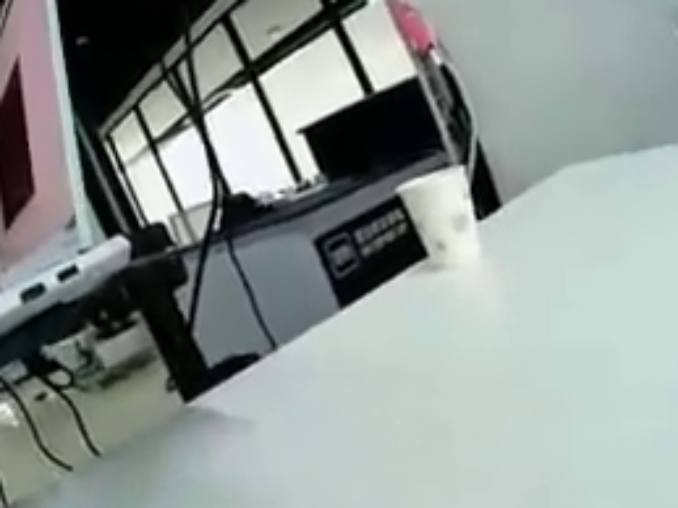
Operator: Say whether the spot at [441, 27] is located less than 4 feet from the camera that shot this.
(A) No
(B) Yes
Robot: A
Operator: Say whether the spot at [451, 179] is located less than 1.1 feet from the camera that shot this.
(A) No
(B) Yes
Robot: A
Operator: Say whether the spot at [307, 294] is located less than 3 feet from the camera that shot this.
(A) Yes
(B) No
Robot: B
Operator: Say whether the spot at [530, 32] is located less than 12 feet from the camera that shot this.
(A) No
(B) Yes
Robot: B
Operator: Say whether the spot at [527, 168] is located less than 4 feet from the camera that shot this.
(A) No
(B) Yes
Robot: A
